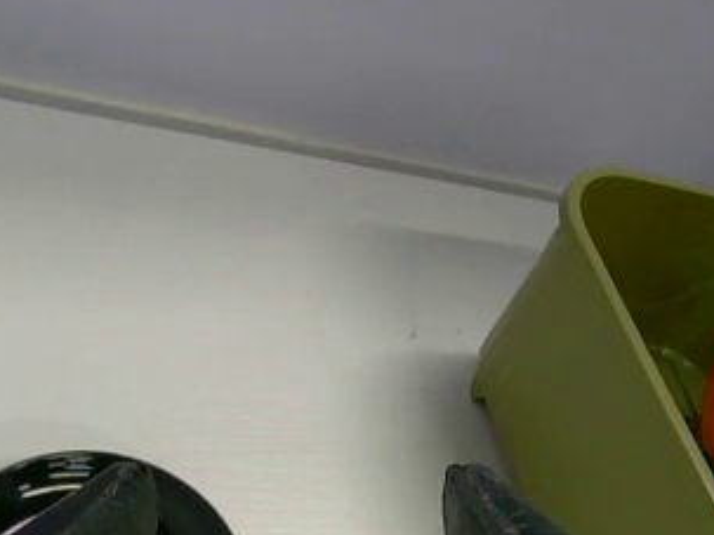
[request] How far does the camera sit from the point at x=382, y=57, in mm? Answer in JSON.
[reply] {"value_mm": 785}
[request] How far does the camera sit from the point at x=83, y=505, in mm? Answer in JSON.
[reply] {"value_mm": 117}
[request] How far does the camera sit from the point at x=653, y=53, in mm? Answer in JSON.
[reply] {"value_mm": 854}
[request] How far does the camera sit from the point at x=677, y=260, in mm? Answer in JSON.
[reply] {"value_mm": 702}
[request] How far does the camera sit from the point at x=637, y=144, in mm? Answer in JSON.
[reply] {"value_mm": 934}
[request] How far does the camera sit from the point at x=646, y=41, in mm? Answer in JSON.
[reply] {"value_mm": 843}
